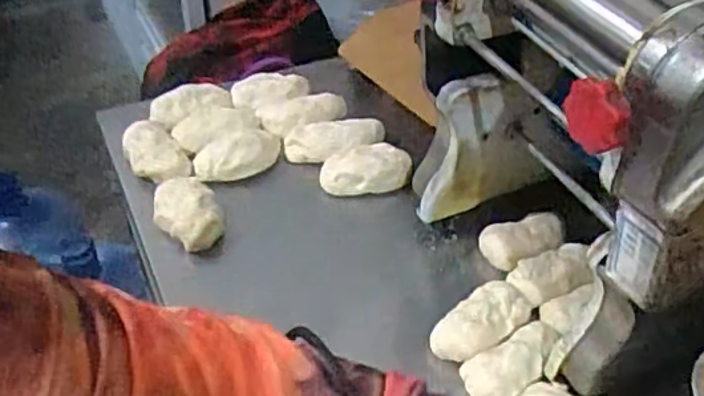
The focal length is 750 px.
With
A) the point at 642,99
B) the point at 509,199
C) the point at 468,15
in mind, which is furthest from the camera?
the point at 509,199

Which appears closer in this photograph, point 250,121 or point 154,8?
point 250,121

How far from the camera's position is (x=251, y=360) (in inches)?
10.81

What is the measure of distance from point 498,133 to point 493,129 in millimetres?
11

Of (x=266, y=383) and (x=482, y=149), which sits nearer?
(x=266, y=383)

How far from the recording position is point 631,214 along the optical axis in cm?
48.7

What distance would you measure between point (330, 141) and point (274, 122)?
0.08m

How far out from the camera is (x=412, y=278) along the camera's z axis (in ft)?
2.65

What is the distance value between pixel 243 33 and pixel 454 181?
2.588 ft

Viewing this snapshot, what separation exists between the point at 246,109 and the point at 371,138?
157 mm

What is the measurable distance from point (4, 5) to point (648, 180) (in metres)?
2.26

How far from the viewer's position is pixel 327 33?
142.8 cm

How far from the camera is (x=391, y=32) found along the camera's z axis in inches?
35.83

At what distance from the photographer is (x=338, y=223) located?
0.85 m

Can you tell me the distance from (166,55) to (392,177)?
742mm

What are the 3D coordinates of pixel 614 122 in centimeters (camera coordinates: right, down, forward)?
(15.2, -4.3, 43.5)

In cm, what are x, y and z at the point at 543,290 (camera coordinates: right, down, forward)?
(18.4, 8.9, 72.1)

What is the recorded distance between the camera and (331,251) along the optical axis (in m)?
0.84

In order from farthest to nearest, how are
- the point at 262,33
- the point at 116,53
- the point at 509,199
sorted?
the point at 116,53 → the point at 262,33 → the point at 509,199

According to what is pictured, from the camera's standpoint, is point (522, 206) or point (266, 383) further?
point (522, 206)

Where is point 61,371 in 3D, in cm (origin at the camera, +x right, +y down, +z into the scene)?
(-8.7, 5.2, 22.5)

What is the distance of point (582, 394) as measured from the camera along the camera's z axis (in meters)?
0.63

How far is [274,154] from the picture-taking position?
902 millimetres
